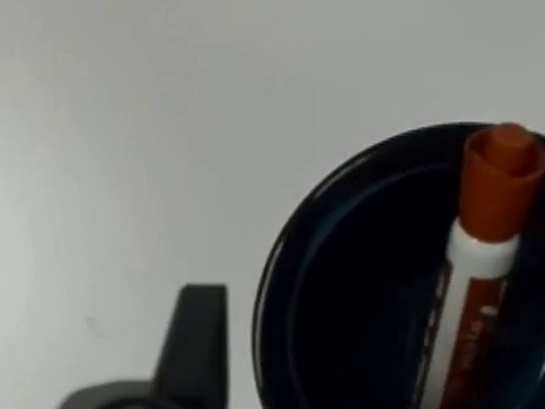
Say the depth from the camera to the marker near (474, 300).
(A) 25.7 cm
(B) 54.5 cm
A
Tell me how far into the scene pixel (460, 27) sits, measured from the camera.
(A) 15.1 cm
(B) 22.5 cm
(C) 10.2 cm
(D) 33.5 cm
D
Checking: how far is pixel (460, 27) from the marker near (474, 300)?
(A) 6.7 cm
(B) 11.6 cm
B
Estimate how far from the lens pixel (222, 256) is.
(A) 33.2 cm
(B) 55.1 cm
A
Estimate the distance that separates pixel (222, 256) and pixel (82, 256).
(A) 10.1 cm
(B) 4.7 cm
B
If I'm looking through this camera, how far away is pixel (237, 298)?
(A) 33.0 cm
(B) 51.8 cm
A
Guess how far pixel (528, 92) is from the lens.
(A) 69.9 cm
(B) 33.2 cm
B
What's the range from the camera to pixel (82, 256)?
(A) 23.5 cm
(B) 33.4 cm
B
